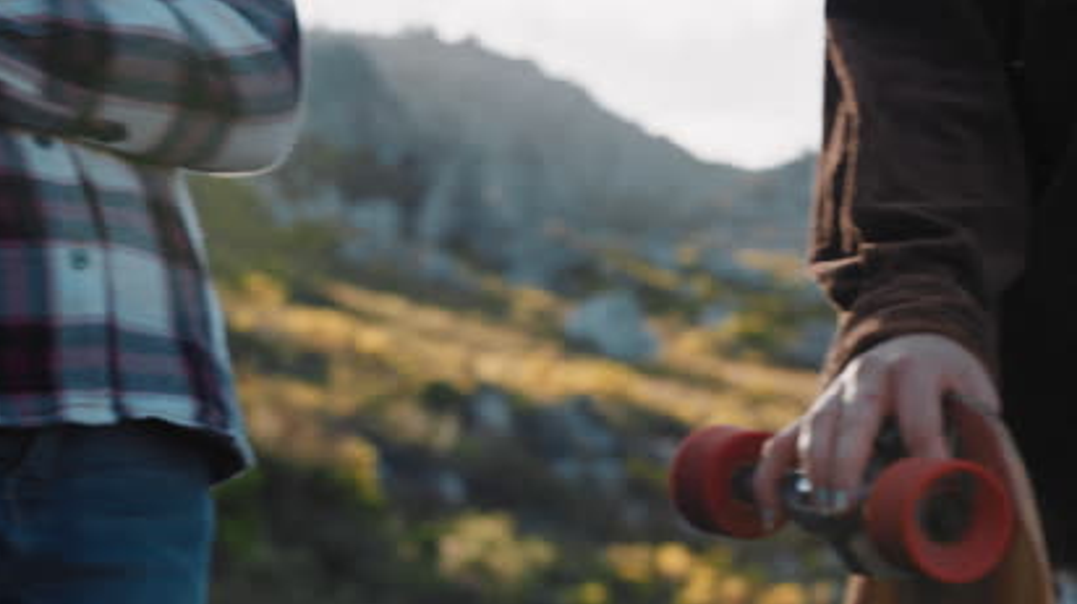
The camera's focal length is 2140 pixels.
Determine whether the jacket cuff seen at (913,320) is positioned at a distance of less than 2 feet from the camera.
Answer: Nope.
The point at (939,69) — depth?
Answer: 4.6 feet.
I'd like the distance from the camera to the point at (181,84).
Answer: 4.6 feet.
